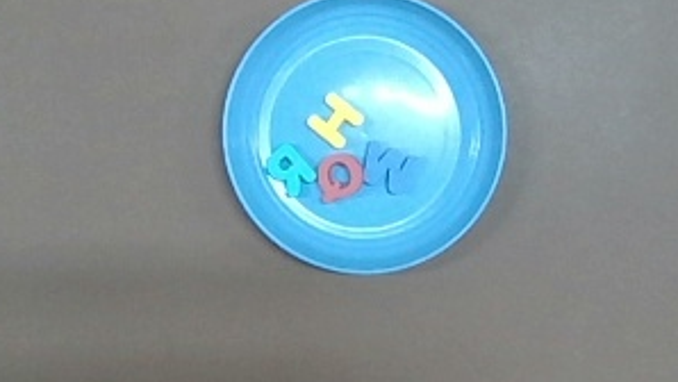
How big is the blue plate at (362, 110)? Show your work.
Real span ~ 19.7 cm
Edges: (264, 232), (463, 33)
Span in the image = sqrt((463 - 264)**2 + (232 - 33)**2) = 281 px
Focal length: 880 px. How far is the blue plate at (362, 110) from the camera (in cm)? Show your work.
Depth = focal length * real span / span in the image = 880 * 19.7 / 281 = 61.7 cm
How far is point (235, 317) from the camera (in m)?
0.645
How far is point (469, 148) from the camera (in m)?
0.626
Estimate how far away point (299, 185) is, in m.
0.630
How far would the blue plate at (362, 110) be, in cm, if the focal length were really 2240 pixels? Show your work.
Depth = focal length * real span / span in the image = 2240 * 19.7 / 281 = 157.0 cm
